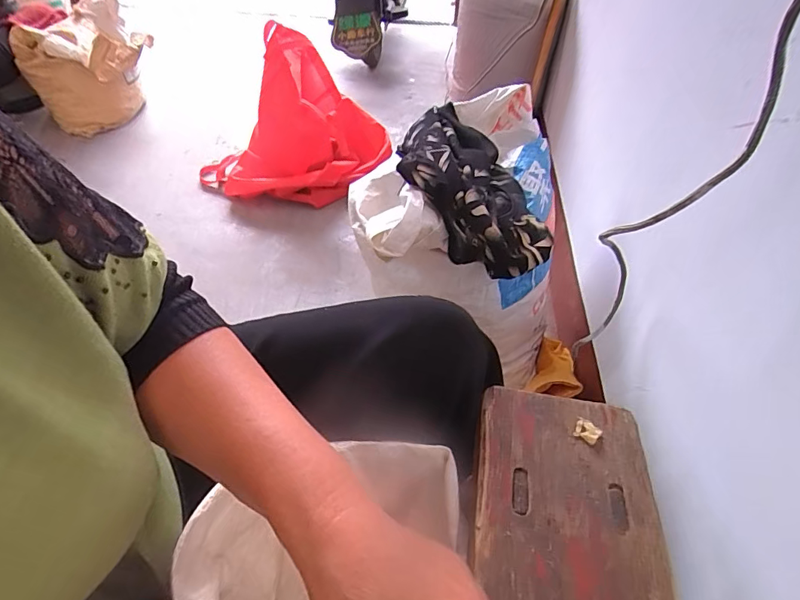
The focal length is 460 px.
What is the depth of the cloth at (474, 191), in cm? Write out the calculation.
Edge pixels: (418, 117), (521, 275)
Physical span ≈ 28.8 cm
Span in the image = √((521 - 418)² + (275 - 117)²) = 189 px
Distance from the camera = focal length × physical span / span in the image = 460 × 28.8 / 189 = 70.1 cm
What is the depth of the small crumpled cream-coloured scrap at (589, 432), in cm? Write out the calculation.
Edge pixels: (576, 422), (601, 437)
Physical span ≈ 2.5 cm
Span in the image = √((601 - 576)² + (437 - 422)²) = 29 px
Distance from the camera = focal length × physical span / span in the image = 460 × 2.5 / 29 = 39.7 cm
